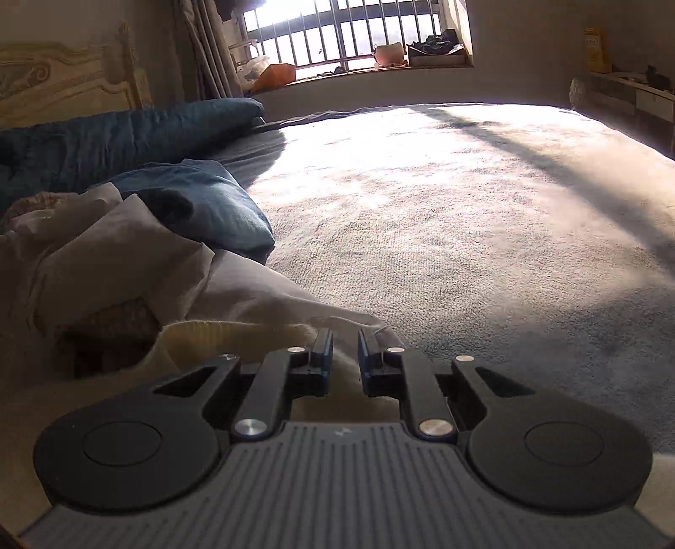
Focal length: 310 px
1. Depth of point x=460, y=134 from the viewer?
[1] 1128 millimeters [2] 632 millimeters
2
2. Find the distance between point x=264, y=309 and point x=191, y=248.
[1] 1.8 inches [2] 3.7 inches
2
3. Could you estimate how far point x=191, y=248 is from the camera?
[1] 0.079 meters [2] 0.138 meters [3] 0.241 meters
3
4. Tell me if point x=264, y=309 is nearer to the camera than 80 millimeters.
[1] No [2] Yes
1
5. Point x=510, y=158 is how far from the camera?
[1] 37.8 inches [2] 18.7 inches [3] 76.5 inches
2
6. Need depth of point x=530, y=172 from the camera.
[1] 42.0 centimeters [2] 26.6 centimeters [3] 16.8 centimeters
1
